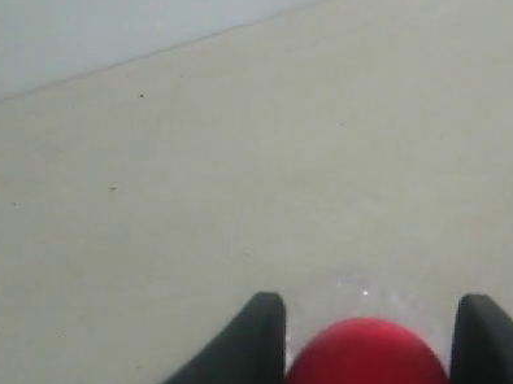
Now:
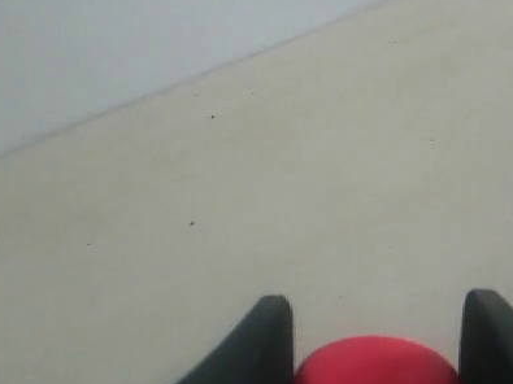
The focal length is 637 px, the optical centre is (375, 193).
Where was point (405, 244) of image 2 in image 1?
[324, 216]
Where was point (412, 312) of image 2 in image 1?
[325, 272]
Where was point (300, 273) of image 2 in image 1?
[226, 241]
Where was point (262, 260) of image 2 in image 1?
[192, 231]
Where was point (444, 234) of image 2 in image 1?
[359, 207]
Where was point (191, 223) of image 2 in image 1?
[128, 200]
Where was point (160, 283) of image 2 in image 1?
[95, 252]
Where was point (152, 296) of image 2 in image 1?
[88, 263]
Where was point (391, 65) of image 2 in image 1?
[321, 65]
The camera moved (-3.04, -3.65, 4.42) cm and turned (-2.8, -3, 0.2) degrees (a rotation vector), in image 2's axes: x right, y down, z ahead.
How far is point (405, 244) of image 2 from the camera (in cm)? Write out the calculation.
Same point in image 1: (324, 216)
Lens distortion: small
With the camera's turn undone = (324, 216) rotated by (2.8, 3, -0.2) degrees = (358, 185)
Shift in y = 185 - 244 = -59 px
Pixels from centre = 185 - 193 = -8 px
Depth = (focal length × move down - pixels from centre × move ahead) / shift = (637 × (-3.65) - (-8) × 4.42) / (-59) = (-2325.05 - (-35.36)) / (-59) = -2289.69 / (-59) = 38.8 cm
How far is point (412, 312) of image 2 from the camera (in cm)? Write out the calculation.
Same point in image 1: (325, 272)
Lens distortion: small
With the camera's turn undone = (325, 272) rotated by (2.8, 3, -0.2) degrees = (359, 240)
Shift in y = 240 - 312 = -72 px
Pixels from centre = 240 - 193 = 47 px
Depth = (focal length × move down - pixels from centre × move ahead) / shift = (637 × (-3.65) - 47 × 4.42) / (-72) = (-2325.05 - 207.74) / (-72) = -2532.79 / (-72) = 35.2 cm
